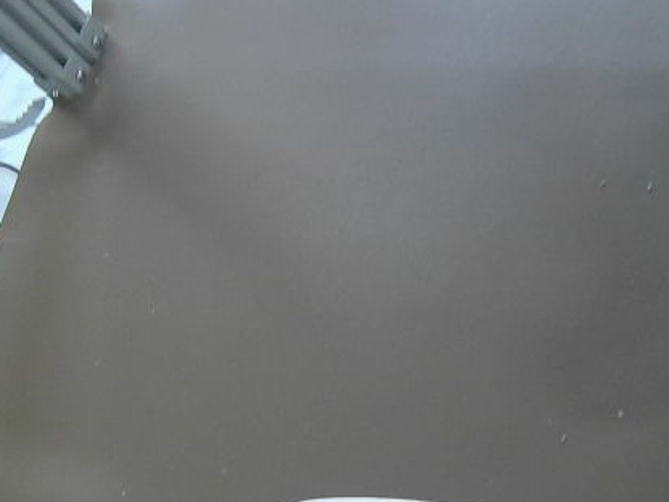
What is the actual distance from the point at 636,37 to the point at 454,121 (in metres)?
0.113

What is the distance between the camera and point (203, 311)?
1.576 feet

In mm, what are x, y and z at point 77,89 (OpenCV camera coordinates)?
(-208, -131, 617)

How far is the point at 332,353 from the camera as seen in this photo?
430mm

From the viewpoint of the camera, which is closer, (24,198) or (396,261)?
(396,261)

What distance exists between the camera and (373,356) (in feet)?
1.373

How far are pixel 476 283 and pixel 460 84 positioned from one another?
0.138 metres

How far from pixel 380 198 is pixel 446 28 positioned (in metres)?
0.129

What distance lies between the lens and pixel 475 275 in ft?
1.363

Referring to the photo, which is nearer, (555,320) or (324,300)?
(555,320)

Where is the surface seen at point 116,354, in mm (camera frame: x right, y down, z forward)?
(-144, 69, 494)

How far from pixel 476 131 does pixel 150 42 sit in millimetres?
302

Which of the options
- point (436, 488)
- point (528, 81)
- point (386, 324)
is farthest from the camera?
point (528, 81)

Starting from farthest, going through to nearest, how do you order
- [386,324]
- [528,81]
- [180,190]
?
[180,190] → [528,81] → [386,324]

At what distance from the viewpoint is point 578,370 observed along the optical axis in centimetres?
37.1

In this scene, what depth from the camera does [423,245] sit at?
437 mm

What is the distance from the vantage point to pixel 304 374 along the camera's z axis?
0.431m

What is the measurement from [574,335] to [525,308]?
30 millimetres

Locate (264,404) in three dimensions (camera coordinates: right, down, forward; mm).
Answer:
(-41, 90, 433)

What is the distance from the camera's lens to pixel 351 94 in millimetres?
510

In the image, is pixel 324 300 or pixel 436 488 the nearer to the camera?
pixel 436 488

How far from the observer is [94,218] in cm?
55.9

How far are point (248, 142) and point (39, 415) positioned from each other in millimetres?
234
